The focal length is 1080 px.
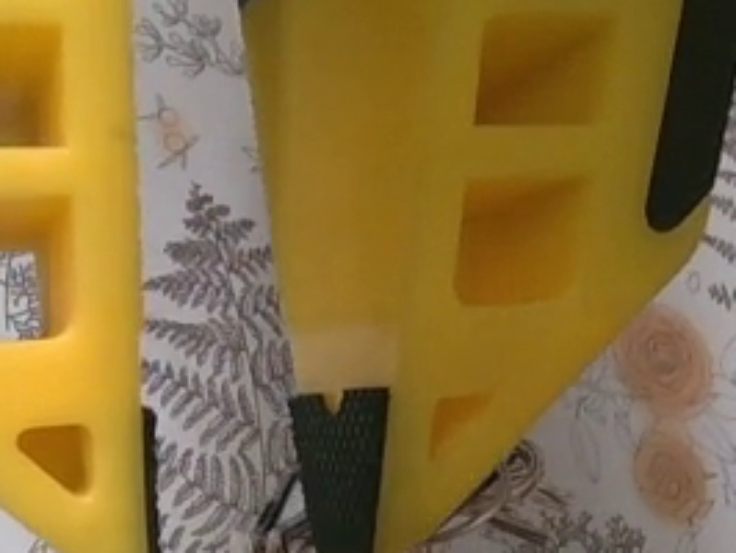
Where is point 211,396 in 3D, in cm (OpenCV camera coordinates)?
(-4.3, 3.3, 29.3)

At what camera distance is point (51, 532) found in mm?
75

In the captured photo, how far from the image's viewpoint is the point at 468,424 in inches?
3.42

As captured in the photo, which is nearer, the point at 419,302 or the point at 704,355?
the point at 419,302

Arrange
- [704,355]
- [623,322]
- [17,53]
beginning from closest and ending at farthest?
[17,53] < [623,322] < [704,355]

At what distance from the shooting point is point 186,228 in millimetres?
314

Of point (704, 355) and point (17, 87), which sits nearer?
point (17, 87)

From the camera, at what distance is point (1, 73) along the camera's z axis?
0.07 m

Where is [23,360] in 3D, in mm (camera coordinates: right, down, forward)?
(-23, 6, 71)

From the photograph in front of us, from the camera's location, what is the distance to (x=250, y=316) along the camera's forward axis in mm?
309

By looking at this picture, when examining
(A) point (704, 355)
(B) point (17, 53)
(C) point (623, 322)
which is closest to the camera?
(B) point (17, 53)

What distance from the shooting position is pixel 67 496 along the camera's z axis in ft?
0.24

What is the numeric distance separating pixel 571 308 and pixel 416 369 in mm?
14

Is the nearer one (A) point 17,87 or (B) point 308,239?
(A) point 17,87

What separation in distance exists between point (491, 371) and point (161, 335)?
8.66 inches

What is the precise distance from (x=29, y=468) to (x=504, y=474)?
0.837ft

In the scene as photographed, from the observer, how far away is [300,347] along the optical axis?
4.07 inches

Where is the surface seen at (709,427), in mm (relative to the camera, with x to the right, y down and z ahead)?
(110, 49, 358)

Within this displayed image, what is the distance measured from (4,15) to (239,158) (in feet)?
0.88

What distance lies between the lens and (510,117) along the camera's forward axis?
0.305 feet

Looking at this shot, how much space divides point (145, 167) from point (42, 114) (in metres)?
0.25

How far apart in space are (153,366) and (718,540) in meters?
0.18

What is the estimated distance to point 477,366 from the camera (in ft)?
0.28
